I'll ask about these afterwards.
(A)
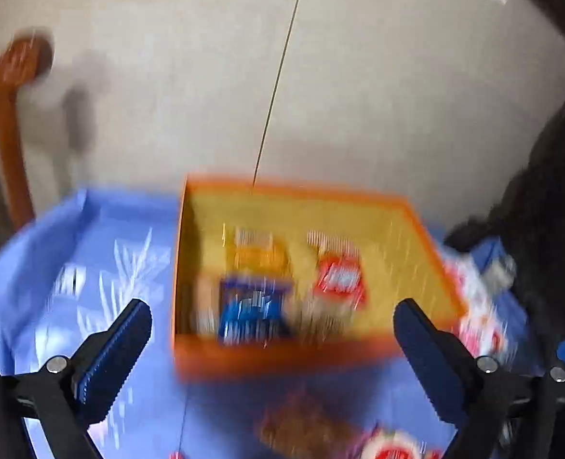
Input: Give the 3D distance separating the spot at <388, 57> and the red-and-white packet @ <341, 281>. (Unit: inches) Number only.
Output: 12.7
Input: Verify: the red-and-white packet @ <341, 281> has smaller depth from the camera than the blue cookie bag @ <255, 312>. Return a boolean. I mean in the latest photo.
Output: false
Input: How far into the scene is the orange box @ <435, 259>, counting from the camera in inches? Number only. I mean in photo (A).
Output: 14.9
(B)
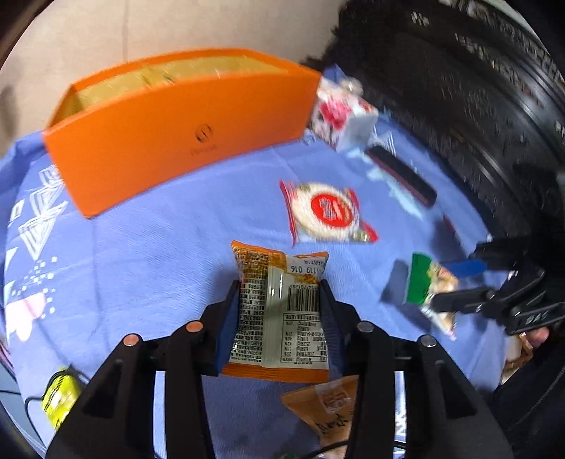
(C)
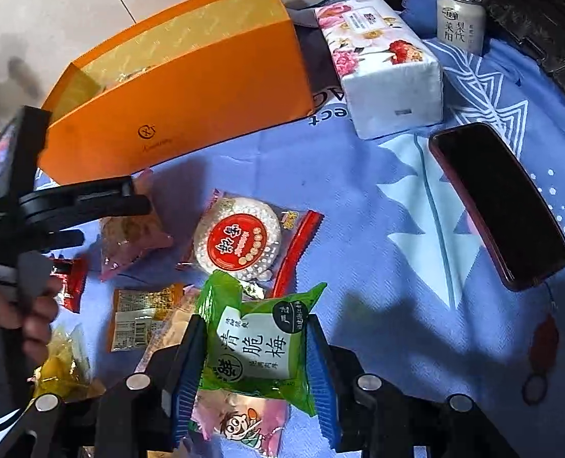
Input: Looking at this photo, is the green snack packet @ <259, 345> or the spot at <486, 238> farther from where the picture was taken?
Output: spot at <486, 238>
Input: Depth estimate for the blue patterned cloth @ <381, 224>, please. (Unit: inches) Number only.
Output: 9.5
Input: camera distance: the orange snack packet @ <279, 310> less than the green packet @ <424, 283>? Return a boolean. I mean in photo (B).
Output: true
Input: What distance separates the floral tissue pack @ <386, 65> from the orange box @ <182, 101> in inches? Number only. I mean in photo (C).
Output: 7.5
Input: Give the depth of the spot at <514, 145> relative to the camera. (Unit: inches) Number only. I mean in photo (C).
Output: 9.6
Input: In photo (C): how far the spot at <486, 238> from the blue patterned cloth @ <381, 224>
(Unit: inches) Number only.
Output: 3.5
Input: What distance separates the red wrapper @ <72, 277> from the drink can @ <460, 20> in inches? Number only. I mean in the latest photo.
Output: 21.3
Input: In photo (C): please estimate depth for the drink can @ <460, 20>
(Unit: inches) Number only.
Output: 10.8
